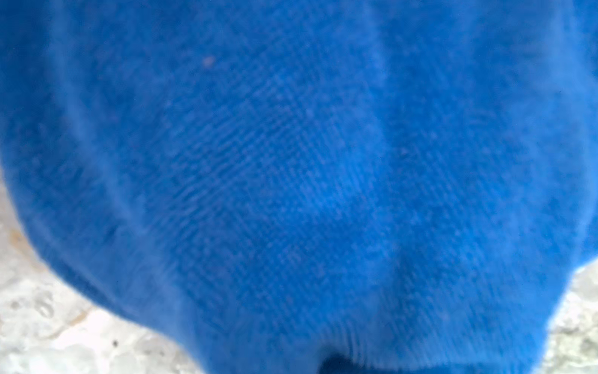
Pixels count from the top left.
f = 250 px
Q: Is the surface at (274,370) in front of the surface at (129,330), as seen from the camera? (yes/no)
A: Yes.
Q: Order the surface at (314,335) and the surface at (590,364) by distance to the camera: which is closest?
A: The surface at (314,335).
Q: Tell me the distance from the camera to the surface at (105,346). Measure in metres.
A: About 0.099 meters.
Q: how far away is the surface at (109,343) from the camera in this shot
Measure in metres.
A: About 0.099 meters.
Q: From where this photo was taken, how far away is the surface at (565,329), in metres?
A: About 0.102 meters.
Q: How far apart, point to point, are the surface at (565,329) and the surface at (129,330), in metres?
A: About 0.172 meters.
